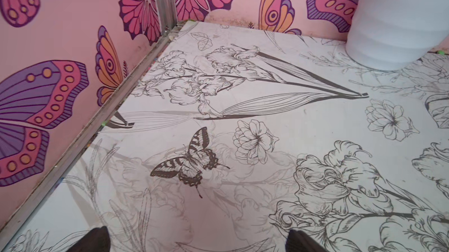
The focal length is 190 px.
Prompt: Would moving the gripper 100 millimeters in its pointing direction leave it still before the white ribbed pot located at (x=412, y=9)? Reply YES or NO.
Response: YES.

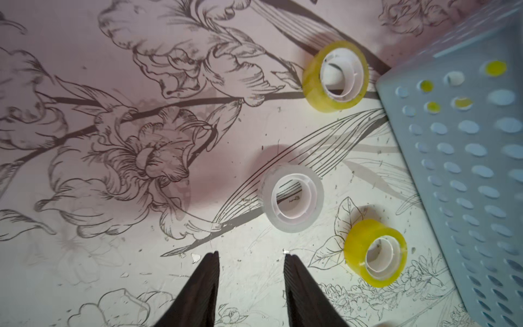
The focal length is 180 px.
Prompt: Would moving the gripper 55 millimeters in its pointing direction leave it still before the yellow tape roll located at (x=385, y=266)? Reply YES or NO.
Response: NO.

